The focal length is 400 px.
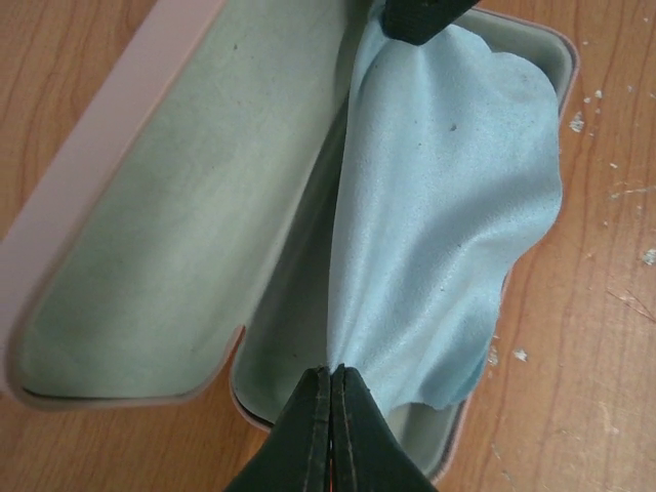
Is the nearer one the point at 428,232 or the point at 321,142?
the point at 428,232

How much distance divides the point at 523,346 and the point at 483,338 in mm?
24

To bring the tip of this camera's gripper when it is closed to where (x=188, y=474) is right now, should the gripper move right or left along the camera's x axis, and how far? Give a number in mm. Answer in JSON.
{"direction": "left", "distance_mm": 45}

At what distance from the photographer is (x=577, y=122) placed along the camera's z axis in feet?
0.506

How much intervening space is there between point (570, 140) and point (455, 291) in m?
0.085

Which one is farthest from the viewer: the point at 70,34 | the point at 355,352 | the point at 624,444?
the point at 70,34

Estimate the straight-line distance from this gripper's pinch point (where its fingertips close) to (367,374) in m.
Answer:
0.015

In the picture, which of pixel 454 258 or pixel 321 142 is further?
pixel 321 142

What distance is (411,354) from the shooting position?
114 mm

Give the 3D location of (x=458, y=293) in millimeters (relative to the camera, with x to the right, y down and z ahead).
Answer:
(40, 14, 119)

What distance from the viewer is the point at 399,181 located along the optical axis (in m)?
0.121

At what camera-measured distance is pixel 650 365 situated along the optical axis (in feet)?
0.430

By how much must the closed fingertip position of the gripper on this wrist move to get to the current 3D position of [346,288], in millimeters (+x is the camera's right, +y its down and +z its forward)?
(4, -24, 8)

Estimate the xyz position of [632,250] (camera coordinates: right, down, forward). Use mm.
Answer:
(110, 1, 141)

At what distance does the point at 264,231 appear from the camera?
0.137 m

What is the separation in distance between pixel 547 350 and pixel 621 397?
0.086 feet

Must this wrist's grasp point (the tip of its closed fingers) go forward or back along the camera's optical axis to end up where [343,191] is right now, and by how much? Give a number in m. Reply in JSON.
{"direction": "forward", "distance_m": 0.022}

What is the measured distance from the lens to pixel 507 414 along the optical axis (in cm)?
12.8

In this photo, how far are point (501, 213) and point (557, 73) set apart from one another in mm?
68

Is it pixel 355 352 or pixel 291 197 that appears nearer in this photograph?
pixel 355 352

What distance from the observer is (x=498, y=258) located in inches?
4.82

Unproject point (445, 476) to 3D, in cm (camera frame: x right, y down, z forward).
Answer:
(3.8, 7.1, 12.4)

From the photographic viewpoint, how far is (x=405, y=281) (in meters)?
0.116

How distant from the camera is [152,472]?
12.6 cm

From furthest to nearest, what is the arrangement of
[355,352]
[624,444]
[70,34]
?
[70,34], [624,444], [355,352]

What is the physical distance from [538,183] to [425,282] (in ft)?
0.173

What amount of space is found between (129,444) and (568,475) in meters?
0.139
